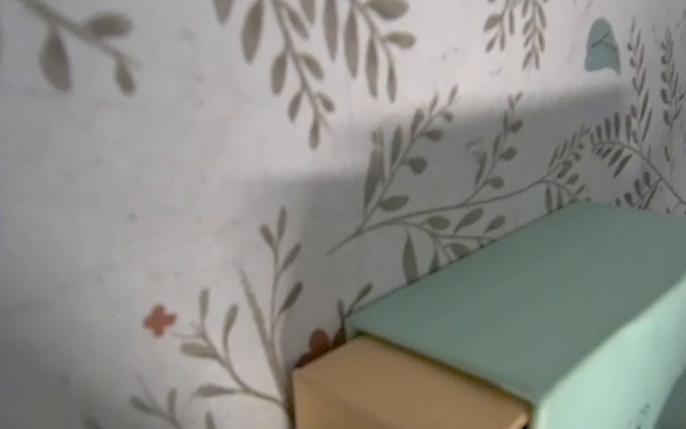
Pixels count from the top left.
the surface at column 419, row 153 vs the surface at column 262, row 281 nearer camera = The surface at column 262, row 281.
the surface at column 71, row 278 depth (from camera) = 6.1 cm.
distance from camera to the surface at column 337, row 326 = 9.6 cm.
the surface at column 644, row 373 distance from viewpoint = 10.4 cm.
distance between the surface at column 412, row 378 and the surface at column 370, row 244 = 2.4 cm.
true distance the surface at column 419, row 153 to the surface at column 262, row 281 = 3.8 cm.
